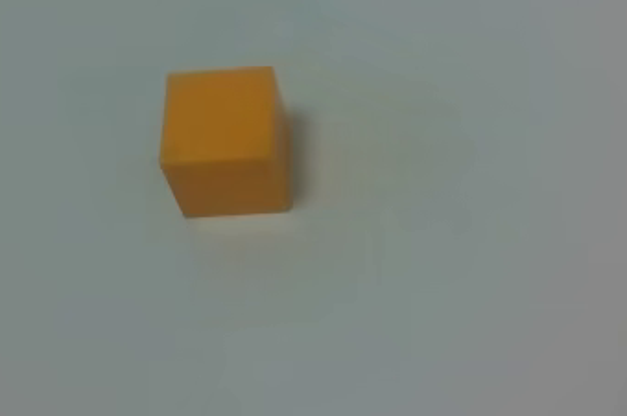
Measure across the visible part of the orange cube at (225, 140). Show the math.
Actual span ≈ 5.4 cm
Endpoints: (222, 70), (230, 213)
Apparent span = √((230 − 222)² + (213 − 70)²) = 143 px
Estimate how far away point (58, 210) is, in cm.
43.3
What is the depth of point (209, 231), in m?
0.41
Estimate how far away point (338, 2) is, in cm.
46.2
